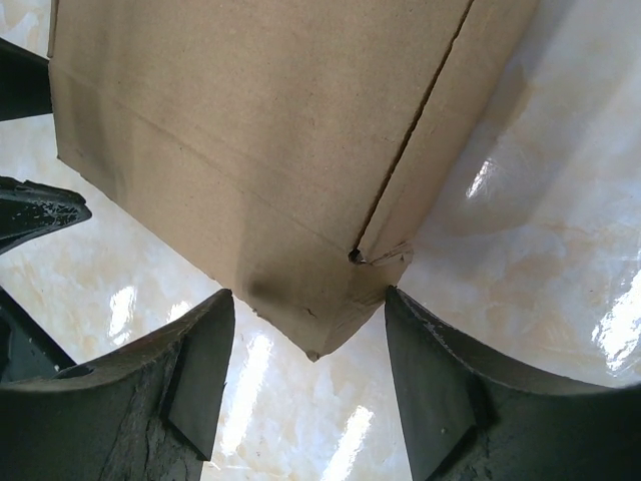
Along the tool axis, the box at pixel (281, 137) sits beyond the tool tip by 2.3 cm.
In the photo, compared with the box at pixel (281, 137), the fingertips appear lower.
